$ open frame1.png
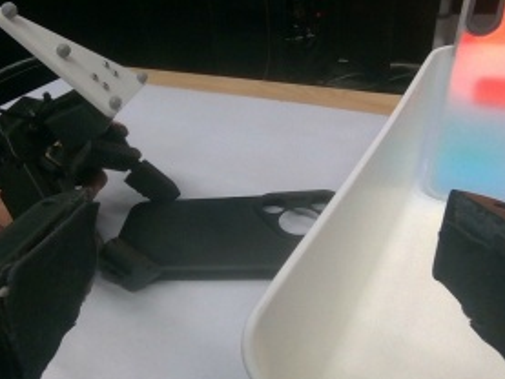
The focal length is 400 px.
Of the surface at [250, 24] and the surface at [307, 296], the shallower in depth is the surface at [307, 296].
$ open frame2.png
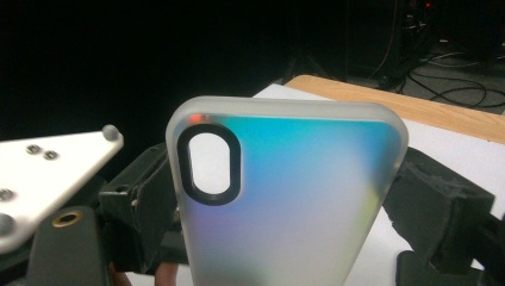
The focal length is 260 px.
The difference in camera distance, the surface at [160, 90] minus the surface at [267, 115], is 937 millimeters.
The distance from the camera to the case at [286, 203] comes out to 85 millimeters.
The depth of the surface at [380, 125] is 71 millimeters.
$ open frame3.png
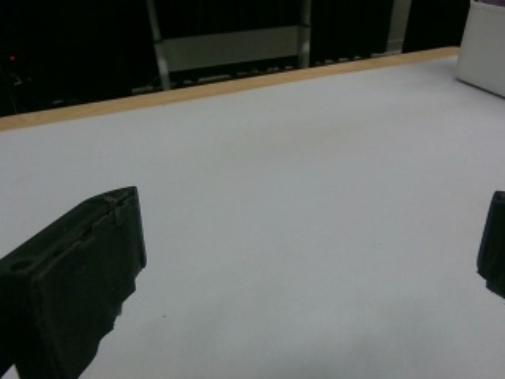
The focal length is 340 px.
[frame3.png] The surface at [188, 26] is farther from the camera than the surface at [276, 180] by 1317 millimeters.
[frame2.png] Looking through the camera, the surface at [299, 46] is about 1438 millimeters away.
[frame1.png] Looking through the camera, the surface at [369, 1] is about 1643 millimeters away.
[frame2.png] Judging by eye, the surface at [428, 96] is 1431 millimeters from the camera.
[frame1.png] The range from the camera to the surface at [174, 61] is 1632 millimeters.
